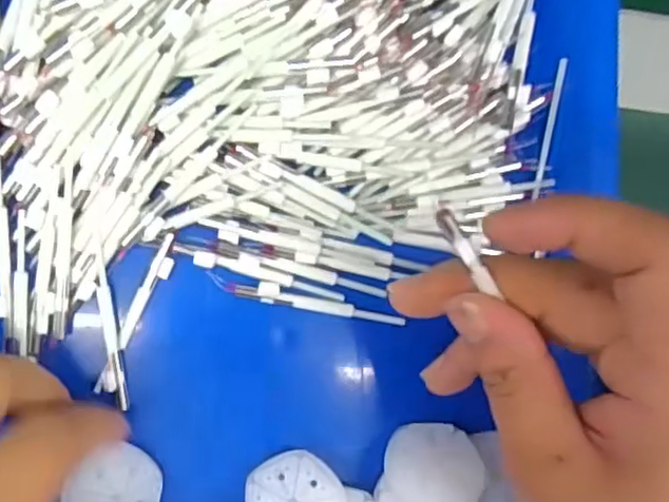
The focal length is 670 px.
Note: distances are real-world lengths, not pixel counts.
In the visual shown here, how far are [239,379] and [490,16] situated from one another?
0.549 ft

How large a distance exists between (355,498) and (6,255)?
0.159 m

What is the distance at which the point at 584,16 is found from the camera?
0.916 feet

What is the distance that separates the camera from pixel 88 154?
0.775 ft

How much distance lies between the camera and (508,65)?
0.277m

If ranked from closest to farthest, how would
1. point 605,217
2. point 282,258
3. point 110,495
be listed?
point 605,217 < point 110,495 < point 282,258

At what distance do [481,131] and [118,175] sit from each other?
0.139 meters

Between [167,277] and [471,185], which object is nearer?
[167,277]

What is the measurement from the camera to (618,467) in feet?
0.645

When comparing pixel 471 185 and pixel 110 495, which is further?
pixel 471 185

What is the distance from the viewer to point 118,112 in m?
0.236

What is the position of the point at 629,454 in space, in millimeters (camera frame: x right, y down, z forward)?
(83, 58, 194)

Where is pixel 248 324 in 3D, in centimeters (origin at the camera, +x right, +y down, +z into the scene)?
(-3.5, 2.9, 26.2)

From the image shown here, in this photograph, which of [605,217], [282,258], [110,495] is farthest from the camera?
[282,258]

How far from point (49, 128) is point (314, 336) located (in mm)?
124

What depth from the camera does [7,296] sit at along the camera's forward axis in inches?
9.13

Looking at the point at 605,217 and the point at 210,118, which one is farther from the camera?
the point at 210,118

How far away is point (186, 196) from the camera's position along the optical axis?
246mm

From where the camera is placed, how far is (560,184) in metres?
0.283

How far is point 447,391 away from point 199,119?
0.440 ft

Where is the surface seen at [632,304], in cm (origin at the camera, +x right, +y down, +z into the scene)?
(8.0, 1.5, 19.1)

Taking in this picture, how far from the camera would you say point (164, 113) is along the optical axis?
0.808 feet

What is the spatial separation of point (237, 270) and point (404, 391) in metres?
0.081
